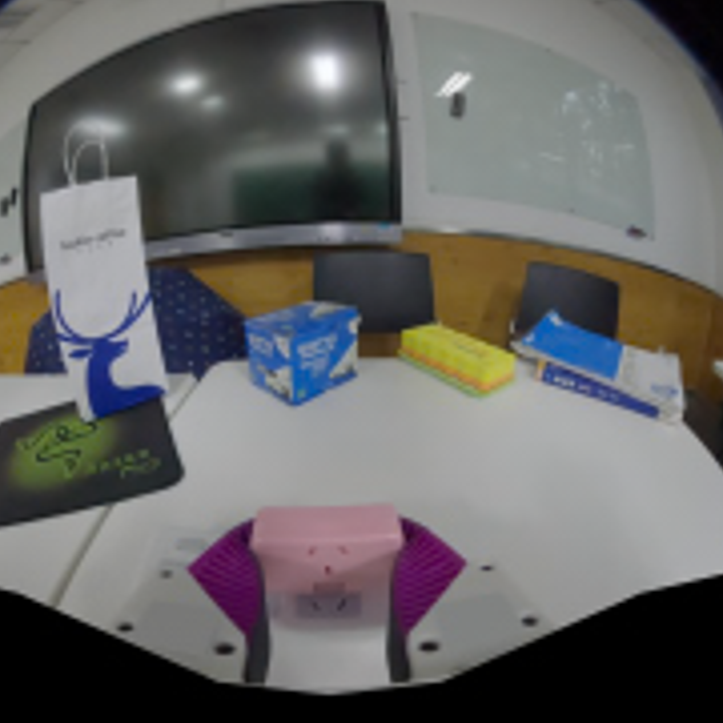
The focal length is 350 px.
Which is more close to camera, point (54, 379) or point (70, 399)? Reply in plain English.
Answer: The nearer one is point (70, 399).
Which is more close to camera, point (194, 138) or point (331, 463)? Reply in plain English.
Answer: The nearer one is point (331, 463).
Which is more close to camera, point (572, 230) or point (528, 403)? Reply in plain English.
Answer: The nearer one is point (528, 403).
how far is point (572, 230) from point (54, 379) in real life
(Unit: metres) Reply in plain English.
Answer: It's about 1.980 m.
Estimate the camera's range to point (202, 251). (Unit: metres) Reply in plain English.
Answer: 1.241 m.
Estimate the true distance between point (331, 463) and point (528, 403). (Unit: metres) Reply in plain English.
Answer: About 0.262 m apart.
